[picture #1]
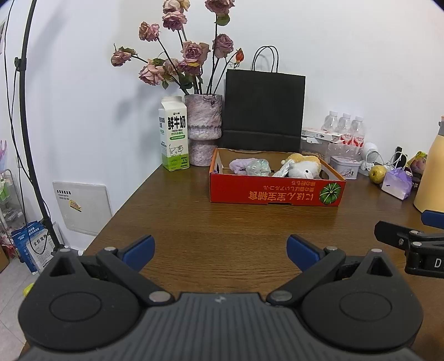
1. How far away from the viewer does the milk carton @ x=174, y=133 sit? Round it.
The photo places the milk carton @ x=174, y=133 at a depth of 62 cm.
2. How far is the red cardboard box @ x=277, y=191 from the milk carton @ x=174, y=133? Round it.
In the real scene, the red cardboard box @ x=277, y=191 and the milk carton @ x=174, y=133 are separated by 36 cm, point to point.
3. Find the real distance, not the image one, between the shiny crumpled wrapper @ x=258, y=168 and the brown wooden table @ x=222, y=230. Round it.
distance from the shiny crumpled wrapper @ x=258, y=168 to the brown wooden table @ x=222, y=230 is roughly 22 cm
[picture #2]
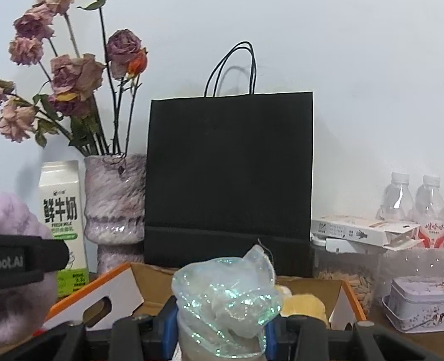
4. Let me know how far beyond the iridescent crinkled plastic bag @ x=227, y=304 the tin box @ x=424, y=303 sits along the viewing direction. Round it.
How much farther the tin box @ x=424, y=303 is than the iridescent crinkled plastic bag @ x=227, y=304 from the camera: 24 cm.
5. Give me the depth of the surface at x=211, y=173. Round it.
The depth of the surface at x=211, y=173 is 45 cm.
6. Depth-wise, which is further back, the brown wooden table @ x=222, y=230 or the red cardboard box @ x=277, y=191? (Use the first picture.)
Between the brown wooden table @ x=222, y=230 and the red cardboard box @ x=277, y=191, the one lying at greater depth is the red cardboard box.
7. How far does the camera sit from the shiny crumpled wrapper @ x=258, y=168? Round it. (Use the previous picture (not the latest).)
From where the picture was taken, the shiny crumpled wrapper @ x=258, y=168 is about 53 cm away.
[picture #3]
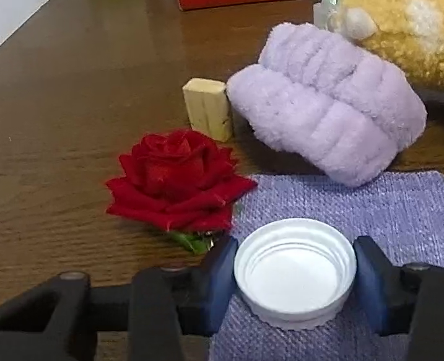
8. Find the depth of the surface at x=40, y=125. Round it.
From the viewpoint of this photo, the surface at x=40, y=125 is 29 cm away.
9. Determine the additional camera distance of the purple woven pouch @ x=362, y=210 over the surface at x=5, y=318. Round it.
The purple woven pouch @ x=362, y=210 is more remote from the camera than the surface at x=5, y=318 by 10 cm.
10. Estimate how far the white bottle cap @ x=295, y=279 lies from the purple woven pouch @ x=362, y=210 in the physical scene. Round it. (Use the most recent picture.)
The white bottle cap @ x=295, y=279 lies at a distance from the purple woven pouch @ x=362, y=210 of about 6 cm.
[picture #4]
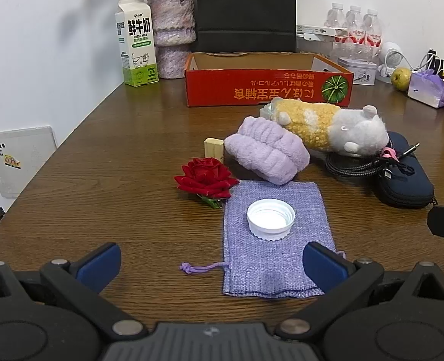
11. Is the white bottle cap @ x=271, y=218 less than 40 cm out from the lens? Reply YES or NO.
YES
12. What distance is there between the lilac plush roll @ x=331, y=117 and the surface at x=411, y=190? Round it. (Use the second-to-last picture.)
The vector from the lilac plush roll @ x=331, y=117 to the surface at x=411, y=190 has a length of 5 cm.
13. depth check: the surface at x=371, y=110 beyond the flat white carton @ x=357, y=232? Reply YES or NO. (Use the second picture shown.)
YES
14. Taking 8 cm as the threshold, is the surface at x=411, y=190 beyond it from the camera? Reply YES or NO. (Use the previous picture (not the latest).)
YES
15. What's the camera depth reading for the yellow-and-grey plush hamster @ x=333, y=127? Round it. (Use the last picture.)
The distance between the camera and the yellow-and-grey plush hamster @ x=333, y=127 comes out to 29 cm.
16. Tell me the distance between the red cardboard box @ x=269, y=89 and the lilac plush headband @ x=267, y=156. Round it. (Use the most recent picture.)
Taking depth into account, the red cardboard box @ x=269, y=89 and the lilac plush headband @ x=267, y=156 are 27 cm apart.
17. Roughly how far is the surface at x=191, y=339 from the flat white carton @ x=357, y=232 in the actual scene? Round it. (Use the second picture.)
The distance separating the surface at x=191, y=339 and the flat white carton @ x=357, y=232 is roughly 34 cm.
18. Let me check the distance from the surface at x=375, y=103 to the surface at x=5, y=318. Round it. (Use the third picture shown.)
The straight-line distance between the surface at x=375, y=103 and the surface at x=5, y=318 is 15 cm.
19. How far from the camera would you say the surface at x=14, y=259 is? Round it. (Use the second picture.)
The surface at x=14, y=259 has a depth from the camera of 10 cm.
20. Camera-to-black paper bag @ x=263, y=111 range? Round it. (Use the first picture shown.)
The black paper bag @ x=263, y=111 is at a depth of 62 cm.
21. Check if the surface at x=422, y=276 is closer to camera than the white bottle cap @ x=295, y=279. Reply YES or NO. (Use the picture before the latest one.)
YES
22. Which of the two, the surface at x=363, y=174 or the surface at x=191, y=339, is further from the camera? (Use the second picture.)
In terms of distance to the camera, between the surface at x=363, y=174 and the surface at x=191, y=339 the larger belongs to the surface at x=363, y=174.
